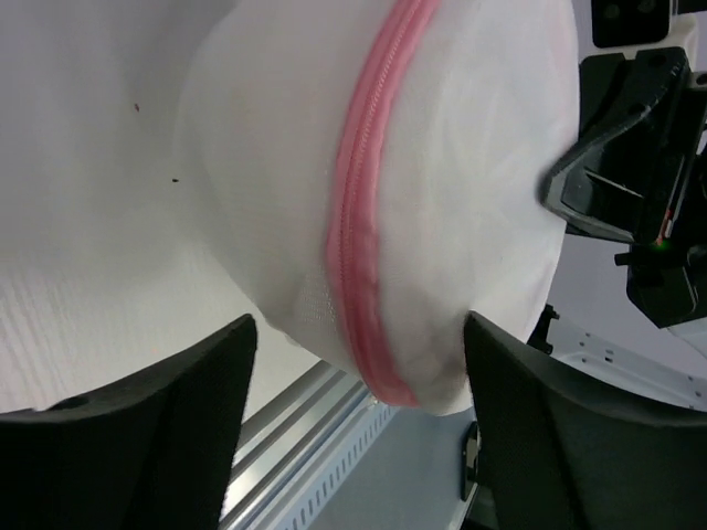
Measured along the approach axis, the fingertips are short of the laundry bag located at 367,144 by 2.2 centimetres.
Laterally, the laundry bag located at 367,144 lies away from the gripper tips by 0.4 centimetres right.
